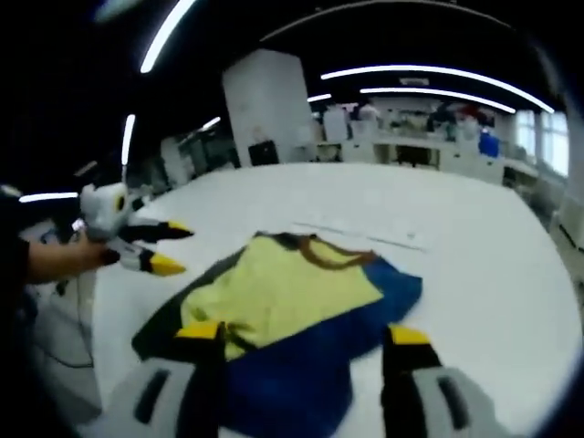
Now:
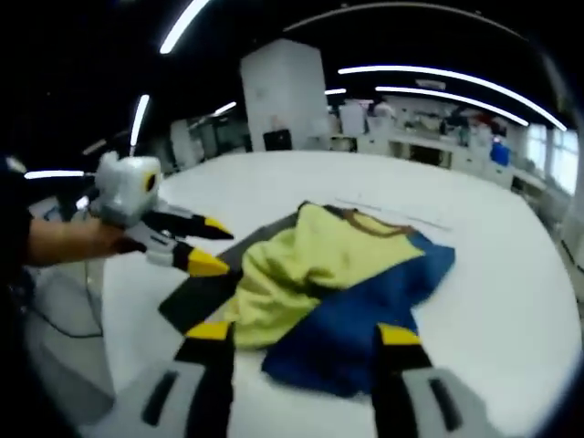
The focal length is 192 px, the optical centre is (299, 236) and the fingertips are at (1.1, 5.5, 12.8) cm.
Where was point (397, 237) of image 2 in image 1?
[353, 269]
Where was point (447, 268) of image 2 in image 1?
[412, 303]
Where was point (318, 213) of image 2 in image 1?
[264, 248]
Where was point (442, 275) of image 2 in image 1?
[405, 310]
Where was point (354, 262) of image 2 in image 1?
[295, 307]
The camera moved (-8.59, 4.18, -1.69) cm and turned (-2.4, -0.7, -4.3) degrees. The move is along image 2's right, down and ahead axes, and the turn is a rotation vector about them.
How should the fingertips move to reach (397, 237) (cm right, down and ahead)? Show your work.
In image 1: (353, 269)
Lens distortion: too large to triangulate
Estimated depth ≈ 29.3 cm
Right of the camera ≈ 16.4 cm
Down from the camera ≈ 0.2 cm
Offset = (right, down, depth) − fingertips = (16.4, 0.2, 29.3) − (1.1, 5.5, 12.8) = (15.3, -5.3, 16.5) cm
Between the fingers? no
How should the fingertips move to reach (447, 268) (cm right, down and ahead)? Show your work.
In image 1: (412, 303)
Lens distortion: too large to triangulate
Estimated depth ≈ 21.2 cm
Right of the camera ≈ 21.1 cm
Down from the camera ≈ 4.6 cm
Offset = (right, down, depth) − fingertips = (21.1, 4.6, 21.2) − (1.1, 5.5, 12.8) = (20.0, -0.9, 8.4) cm
Between the fingers? no
